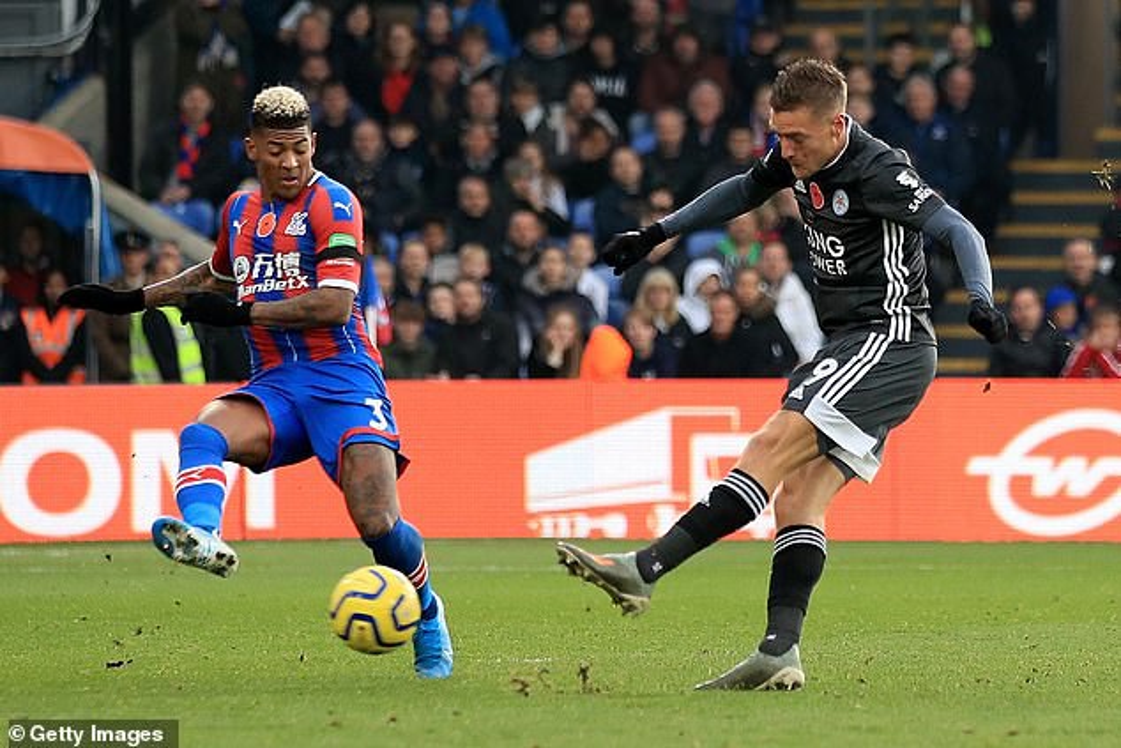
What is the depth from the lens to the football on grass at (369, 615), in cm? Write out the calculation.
Edge pixels: (328, 610), (421, 610)
Actual span parallel to the image plane ~ 30.4 cm
Apparent span = 421 - 328 = 93 px
Focal length ~ 4870 px
Depth = focal length * actual span / apparent span = 4870 * 30.4 / 93 = 1591.9 cm
